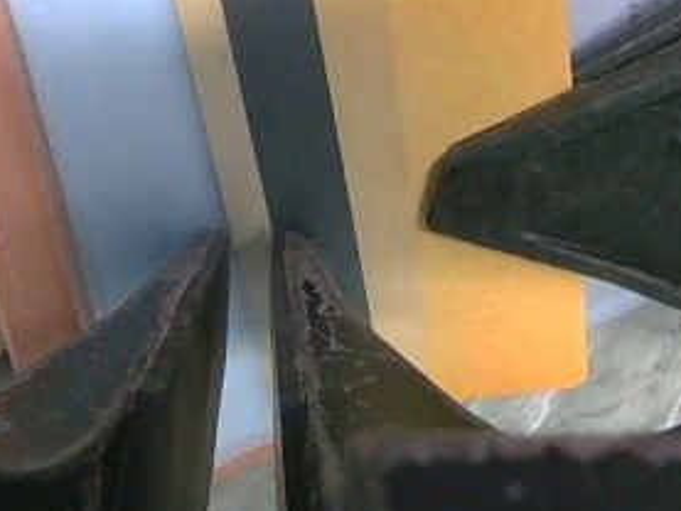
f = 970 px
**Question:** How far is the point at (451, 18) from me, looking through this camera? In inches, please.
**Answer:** 5.3 inches

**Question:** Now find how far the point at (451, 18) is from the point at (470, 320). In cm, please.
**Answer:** 5.0 centimeters

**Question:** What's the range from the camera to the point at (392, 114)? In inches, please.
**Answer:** 5.5 inches

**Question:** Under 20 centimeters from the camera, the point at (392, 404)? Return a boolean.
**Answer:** true

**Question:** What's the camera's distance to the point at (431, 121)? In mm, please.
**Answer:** 141 millimeters

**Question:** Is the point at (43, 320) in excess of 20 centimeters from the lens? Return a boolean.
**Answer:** false

